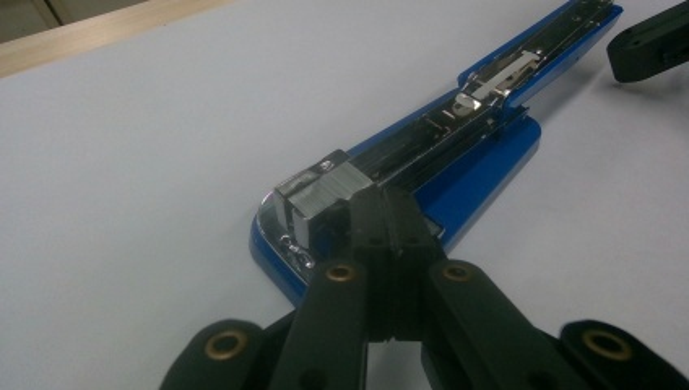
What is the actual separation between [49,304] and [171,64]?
5.72 inches

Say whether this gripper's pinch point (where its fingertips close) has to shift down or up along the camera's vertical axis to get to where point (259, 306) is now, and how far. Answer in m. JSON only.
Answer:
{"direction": "down", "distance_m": 0.029}

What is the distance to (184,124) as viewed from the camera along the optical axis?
0.17m

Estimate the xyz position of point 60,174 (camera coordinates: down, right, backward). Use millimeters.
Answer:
(-9, -123, -152)

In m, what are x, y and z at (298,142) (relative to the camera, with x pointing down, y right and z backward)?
(-0.025, -0.022, -0.166)

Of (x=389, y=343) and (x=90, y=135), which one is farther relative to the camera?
(x=90, y=135)

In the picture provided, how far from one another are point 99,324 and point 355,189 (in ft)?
0.31

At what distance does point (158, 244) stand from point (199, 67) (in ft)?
0.39

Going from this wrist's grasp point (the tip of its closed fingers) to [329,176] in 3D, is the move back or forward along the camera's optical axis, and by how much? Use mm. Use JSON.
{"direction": "back", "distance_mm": 21}

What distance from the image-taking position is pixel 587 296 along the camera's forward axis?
12.0cm

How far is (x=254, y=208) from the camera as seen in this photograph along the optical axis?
0.14m

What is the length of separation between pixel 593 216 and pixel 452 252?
0.06 metres

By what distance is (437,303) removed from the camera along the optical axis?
0.213ft

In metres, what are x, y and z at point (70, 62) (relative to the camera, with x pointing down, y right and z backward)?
(-0.078, -0.162, -0.206)

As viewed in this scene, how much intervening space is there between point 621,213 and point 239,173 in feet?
0.52

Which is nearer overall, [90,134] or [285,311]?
[285,311]

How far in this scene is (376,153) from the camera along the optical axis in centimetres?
11.4

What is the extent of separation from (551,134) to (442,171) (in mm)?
79

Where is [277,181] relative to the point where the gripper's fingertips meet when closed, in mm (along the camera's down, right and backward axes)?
(-13, -39, -38)

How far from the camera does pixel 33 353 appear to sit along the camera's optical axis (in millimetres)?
106

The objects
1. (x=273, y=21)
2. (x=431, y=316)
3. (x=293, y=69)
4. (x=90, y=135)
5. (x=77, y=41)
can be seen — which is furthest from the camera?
(x=77, y=41)

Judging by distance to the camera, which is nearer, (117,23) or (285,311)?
(285,311)

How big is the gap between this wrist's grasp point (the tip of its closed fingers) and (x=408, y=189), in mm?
15

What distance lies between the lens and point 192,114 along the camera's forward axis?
17.8 cm

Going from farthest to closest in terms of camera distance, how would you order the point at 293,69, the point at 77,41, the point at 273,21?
the point at 77,41 > the point at 273,21 > the point at 293,69

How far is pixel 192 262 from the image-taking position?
0.13m

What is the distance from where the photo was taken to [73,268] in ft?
0.41
